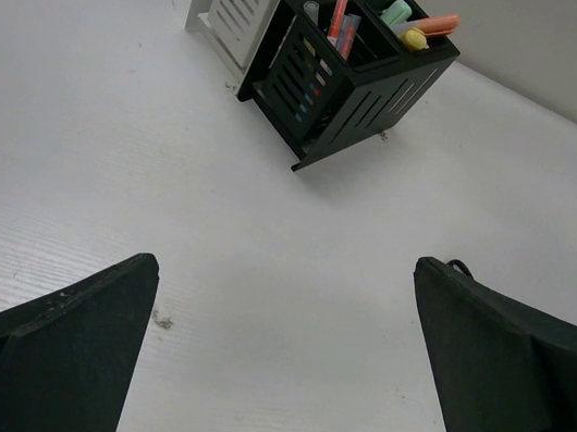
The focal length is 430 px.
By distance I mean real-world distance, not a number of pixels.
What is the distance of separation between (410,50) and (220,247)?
0.873 ft

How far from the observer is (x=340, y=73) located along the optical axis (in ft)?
1.171

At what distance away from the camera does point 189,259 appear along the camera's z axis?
13.93 inches

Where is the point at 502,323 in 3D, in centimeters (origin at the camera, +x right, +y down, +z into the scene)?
(4.4, 2.2, 8.5)

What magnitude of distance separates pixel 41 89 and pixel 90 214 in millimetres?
133

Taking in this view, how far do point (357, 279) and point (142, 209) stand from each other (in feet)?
0.681

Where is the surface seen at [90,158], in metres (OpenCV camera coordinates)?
(-0.168, -0.049, 0.364)

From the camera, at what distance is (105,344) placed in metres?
0.112

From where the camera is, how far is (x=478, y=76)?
0.729m

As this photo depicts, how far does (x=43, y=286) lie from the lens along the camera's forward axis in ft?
0.986

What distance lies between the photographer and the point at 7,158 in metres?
0.336

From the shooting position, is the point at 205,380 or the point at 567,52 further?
the point at 567,52

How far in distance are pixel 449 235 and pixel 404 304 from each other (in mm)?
124

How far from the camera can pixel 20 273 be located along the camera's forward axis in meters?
0.299

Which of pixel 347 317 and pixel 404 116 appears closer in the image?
pixel 347 317

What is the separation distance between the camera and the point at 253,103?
0.473 metres

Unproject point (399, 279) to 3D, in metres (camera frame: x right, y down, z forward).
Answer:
(0.113, 0.064, 0.432)

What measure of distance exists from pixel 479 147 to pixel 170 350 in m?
0.519

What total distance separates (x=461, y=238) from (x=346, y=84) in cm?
24.9

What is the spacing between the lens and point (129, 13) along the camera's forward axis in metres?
0.468

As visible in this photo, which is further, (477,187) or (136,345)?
(477,187)

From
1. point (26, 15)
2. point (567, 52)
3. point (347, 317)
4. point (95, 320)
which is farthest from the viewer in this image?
point (567, 52)

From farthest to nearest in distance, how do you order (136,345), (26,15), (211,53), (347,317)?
1. (211,53)
2. (26,15)
3. (347,317)
4. (136,345)
